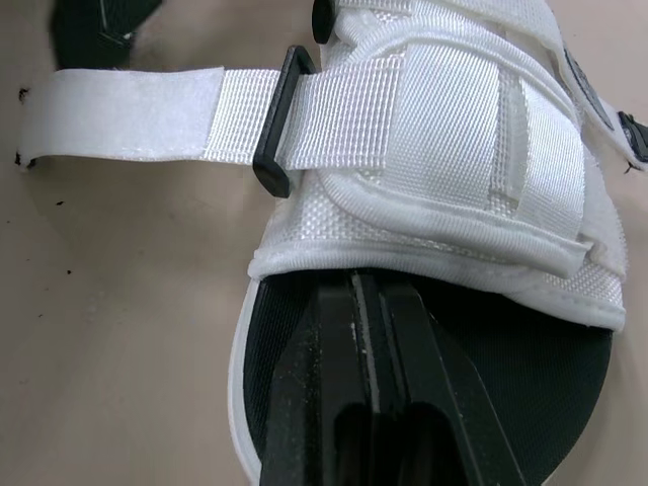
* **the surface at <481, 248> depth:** 8.2 centimetres.
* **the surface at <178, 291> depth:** 12.8 centimetres.
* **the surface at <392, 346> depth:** 6.4 centimetres.
